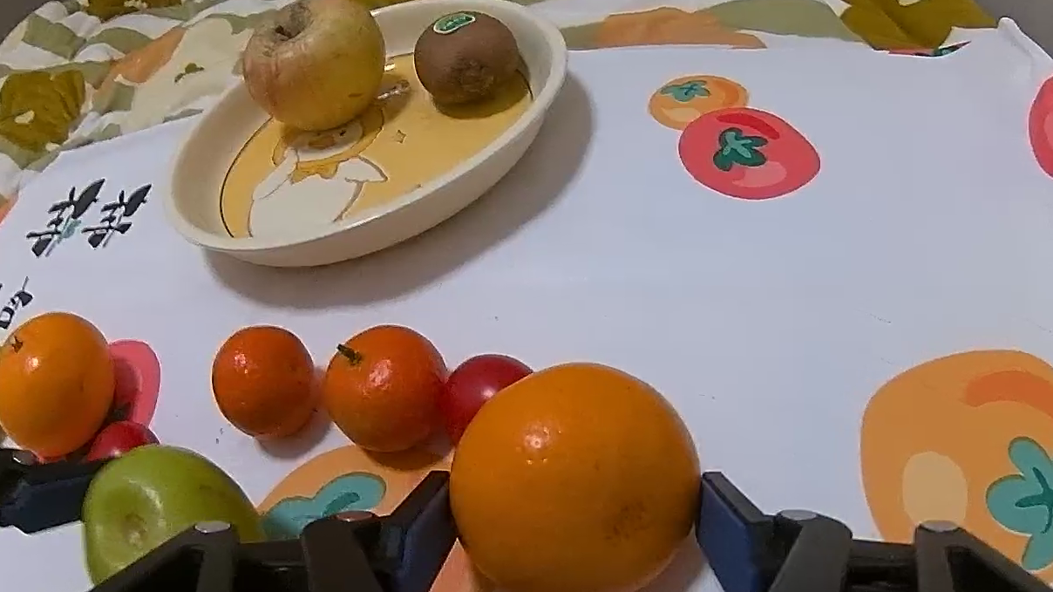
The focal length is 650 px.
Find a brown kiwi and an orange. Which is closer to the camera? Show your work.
Brown kiwi: pixel (466, 52), depth ≈ 26.7 cm
Orange: pixel (573, 473), depth ≈ 11.7 cm
Comparison: 11.7 < 26.7
Closer: orange
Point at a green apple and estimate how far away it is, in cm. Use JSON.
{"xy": [152, 493], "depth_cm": 13.3}
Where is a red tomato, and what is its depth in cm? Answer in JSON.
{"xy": [737, 151], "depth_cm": 25.7}
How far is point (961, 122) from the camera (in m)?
0.25
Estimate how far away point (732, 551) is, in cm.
10.8
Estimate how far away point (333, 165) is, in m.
0.28
